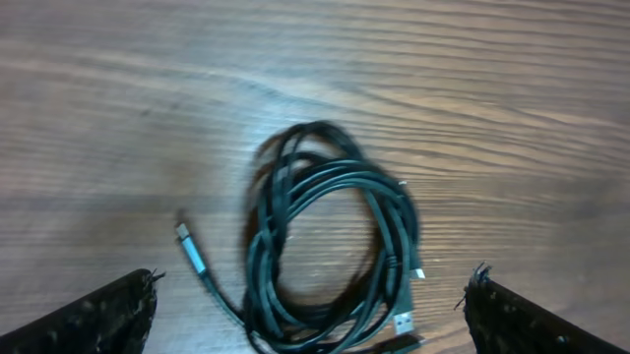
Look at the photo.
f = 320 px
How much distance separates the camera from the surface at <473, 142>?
23.7cm.

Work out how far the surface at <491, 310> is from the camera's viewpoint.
8.2cm.

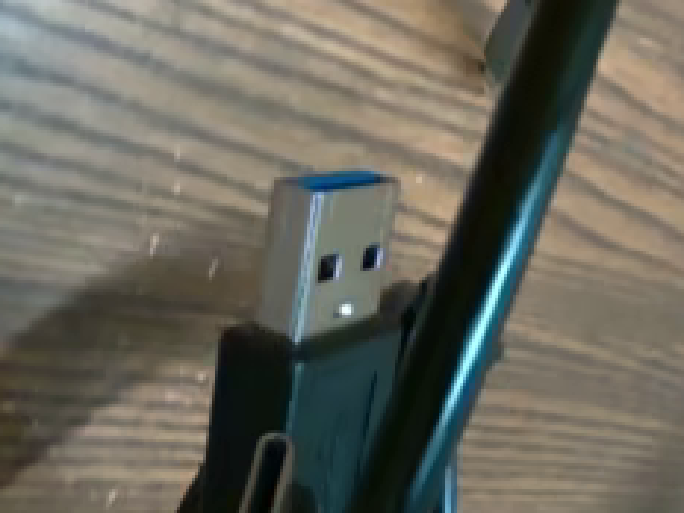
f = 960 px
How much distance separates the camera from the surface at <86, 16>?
13.7cm.

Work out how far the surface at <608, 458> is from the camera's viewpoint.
26.8cm.

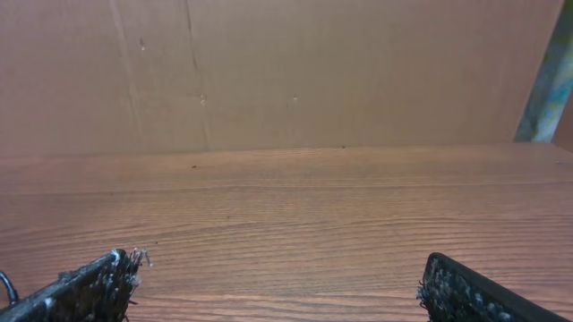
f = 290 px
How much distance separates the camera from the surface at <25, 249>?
37.8cm.

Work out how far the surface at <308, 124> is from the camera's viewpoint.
61.9cm.

